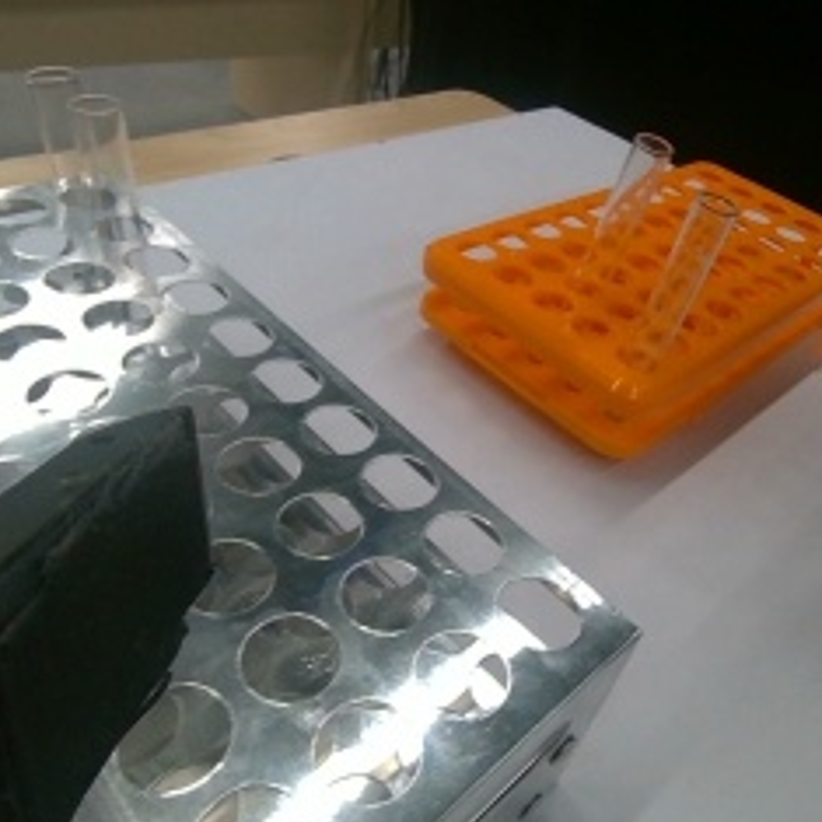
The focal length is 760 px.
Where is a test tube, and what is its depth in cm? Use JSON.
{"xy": [715, 215], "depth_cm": 25.0}
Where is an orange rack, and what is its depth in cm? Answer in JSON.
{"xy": [522, 309], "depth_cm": 30.3}
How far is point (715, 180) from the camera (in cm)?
46.1
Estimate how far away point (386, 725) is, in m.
0.138
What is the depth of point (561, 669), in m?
0.155
